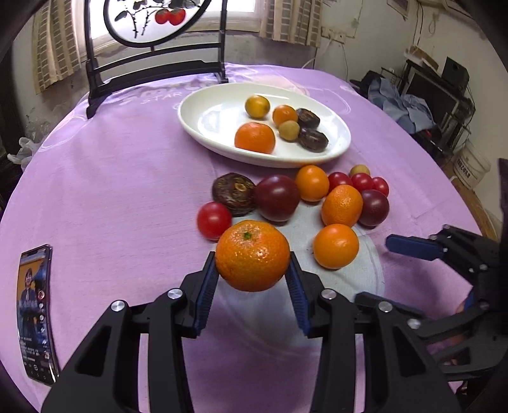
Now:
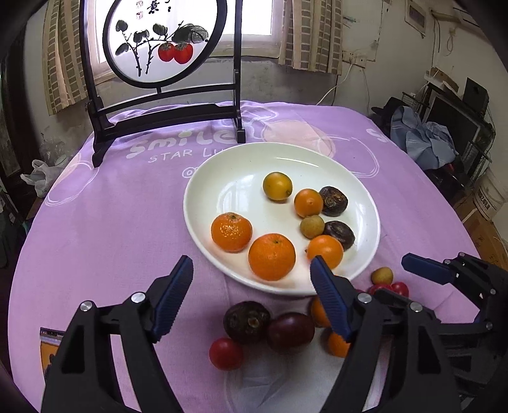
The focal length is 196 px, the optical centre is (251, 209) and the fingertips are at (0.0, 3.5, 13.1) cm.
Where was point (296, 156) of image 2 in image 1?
[274, 93]
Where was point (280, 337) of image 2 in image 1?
[268, 201]
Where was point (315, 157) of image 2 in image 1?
[290, 93]
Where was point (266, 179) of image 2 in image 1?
[247, 99]
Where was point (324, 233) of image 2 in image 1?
[299, 132]
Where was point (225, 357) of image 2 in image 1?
[215, 219]
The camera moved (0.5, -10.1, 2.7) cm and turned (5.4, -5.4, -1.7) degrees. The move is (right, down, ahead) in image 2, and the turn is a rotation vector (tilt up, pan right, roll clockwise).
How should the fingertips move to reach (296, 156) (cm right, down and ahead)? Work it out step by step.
In image 1: (274, 93)
Lens distortion: too large to triangulate
Depth by eye ≈ 31.9 cm
Right of the camera ≈ 7.8 cm
Down from the camera ≈ -9.0 cm
Offset = (right, down, depth) − fingertips = (7.8, -9.0, 31.9) − (0.0, 3.5, 13.1) = (7.8, -12.5, 18.8) cm
Between the fingers? no
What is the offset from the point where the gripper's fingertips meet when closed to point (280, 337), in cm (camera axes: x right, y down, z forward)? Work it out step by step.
In image 1: (268, 201)
Lens distortion: too large to triangulate
Depth by eye ≈ 13.1 cm
Right of the camera ≈ 2.4 cm
Down from the camera ≈ 10.3 cm
Offset = (right, down, depth) − fingertips = (2.4, 10.3, 13.1) − (0.0, 3.5, 13.1) = (2.4, 6.8, 0.0) cm
Between the fingers? no
